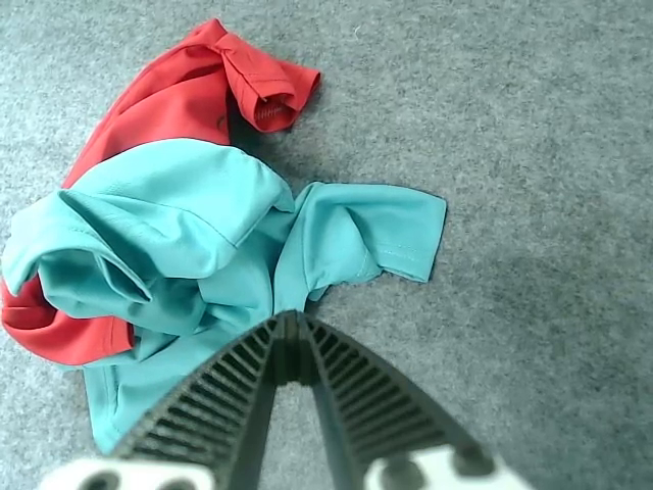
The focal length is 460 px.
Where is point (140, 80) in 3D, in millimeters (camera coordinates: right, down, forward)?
(-114, -102, 286)

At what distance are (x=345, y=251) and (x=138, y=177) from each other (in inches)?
4.77

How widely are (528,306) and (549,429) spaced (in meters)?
0.07

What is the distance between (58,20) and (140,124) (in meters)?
0.25

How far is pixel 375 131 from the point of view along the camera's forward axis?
0.32 meters

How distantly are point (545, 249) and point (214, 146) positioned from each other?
0.20m

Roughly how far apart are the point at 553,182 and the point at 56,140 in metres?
0.38

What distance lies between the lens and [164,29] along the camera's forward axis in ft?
1.29

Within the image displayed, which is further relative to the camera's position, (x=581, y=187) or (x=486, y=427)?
(x=581, y=187)

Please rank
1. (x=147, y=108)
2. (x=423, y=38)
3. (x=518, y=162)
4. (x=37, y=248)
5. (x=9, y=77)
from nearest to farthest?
1. (x=37, y=248)
2. (x=147, y=108)
3. (x=518, y=162)
4. (x=423, y=38)
5. (x=9, y=77)

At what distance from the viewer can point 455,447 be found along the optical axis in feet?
0.27

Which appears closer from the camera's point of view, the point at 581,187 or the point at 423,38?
the point at 581,187

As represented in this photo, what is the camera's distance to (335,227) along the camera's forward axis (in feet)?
0.92

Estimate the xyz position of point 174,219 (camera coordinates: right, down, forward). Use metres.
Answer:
(-0.077, -0.013, 0.238)

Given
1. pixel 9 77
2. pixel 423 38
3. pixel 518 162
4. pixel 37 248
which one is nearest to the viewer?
pixel 37 248

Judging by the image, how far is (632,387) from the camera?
0.25m

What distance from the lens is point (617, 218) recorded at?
27.6cm

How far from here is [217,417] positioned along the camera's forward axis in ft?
0.30

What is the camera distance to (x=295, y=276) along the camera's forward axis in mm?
270

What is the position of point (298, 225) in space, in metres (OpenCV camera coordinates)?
(-0.016, -0.013, 0.276)

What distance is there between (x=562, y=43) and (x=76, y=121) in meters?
0.38

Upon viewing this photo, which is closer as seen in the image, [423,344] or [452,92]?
[423,344]

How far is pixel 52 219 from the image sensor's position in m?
0.21
